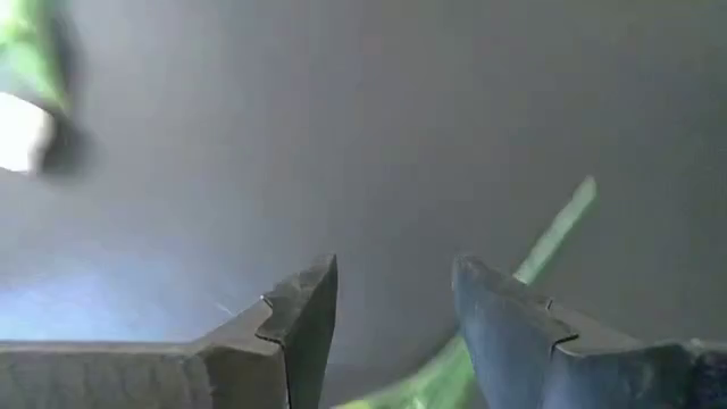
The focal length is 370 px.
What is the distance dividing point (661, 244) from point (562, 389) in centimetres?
21.4

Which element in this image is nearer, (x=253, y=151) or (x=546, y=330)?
(x=546, y=330)

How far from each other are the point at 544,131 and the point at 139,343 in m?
0.265

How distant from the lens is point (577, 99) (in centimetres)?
22.0

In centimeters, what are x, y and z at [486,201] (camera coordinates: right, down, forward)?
(7.2, -0.4, 21.9)

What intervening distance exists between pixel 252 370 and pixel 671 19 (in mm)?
299

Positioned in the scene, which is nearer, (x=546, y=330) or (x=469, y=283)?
(x=546, y=330)

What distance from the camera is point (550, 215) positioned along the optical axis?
0.714 feet

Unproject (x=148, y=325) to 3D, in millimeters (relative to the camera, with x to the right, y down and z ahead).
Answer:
(-132, 71, 221)

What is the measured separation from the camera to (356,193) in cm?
22.1

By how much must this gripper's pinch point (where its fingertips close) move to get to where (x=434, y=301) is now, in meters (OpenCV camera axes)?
(0.030, 0.036, 0.108)

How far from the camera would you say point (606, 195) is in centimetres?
21.8

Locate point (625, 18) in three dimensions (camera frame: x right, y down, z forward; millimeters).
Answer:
(158, -115, 222)

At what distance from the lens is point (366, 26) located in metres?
0.225

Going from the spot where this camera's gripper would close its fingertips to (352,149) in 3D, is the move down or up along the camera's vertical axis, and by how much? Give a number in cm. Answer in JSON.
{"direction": "up", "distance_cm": 5.4}

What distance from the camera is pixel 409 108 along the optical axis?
0.223 meters

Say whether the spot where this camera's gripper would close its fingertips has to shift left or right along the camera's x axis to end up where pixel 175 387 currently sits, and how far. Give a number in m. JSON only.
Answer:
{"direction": "left", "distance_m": 0.029}

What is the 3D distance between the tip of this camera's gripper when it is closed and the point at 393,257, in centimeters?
11.0

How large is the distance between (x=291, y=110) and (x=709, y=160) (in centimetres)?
25.2

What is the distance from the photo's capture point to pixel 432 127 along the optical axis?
0.222 m

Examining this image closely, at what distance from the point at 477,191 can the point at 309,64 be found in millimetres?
128

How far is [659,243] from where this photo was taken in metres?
0.216

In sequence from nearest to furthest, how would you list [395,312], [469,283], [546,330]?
[546,330] → [469,283] → [395,312]

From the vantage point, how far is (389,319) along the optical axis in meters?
0.218

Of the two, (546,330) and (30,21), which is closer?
(546,330)

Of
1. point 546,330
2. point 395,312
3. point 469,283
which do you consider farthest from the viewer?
point 395,312

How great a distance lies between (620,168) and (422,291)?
14.0 cm
